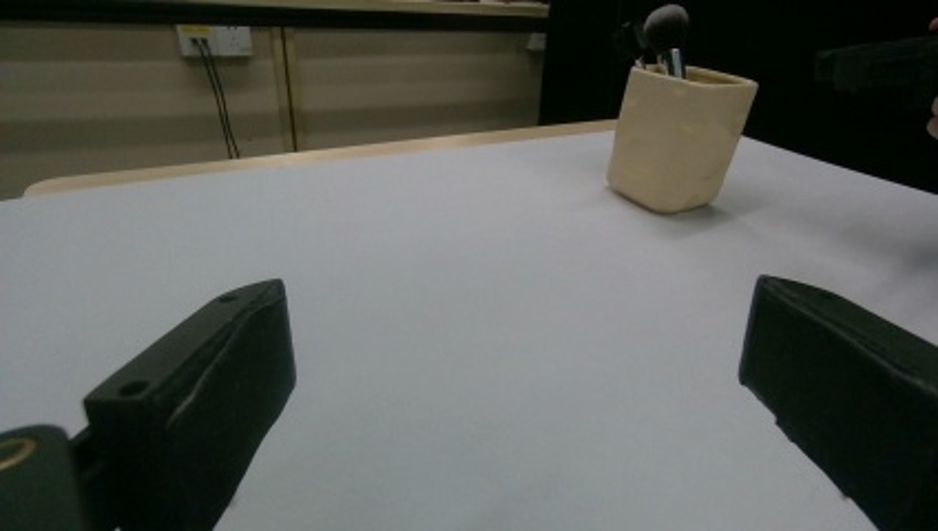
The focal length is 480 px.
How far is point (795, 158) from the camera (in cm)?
58.6
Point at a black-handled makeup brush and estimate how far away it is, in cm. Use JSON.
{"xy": [669, 21], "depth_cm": 37.6}
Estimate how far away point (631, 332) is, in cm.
26.9
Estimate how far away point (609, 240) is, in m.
0.363
